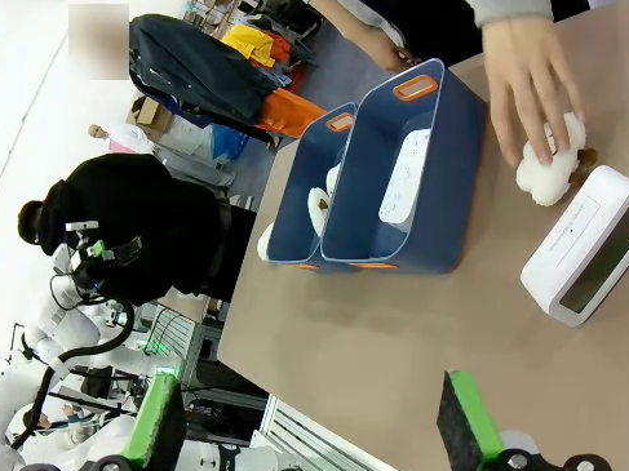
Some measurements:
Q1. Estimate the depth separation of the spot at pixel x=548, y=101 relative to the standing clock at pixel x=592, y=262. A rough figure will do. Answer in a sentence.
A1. Depth-wise, the spot at pixel x=548, y=101 exceeds the standing clock at pixel x=592, y=262 by 5 cm.

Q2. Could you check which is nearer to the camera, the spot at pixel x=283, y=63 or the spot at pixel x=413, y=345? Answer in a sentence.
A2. Of the spot at pixel x=283, y=63 and the spot at pixel x=413, y=345, the lower depth value goes to the spot at pixel x=413, y=345.

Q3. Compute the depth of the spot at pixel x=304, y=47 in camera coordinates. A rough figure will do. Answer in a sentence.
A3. The estimated depth of the spot at pixel x=304, y=47 from the camera is 409 cm.

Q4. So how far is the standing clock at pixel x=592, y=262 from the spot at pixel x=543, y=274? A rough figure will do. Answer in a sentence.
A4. The standing clock at pixel x=592, y=262 and the spot at pixel x=543, y=274 sit about 4 cm from each other.

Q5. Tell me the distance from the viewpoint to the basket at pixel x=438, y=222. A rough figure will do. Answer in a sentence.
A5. Looking through the camera, the basket at pixel x=438, y=222 is about 53 cm away.

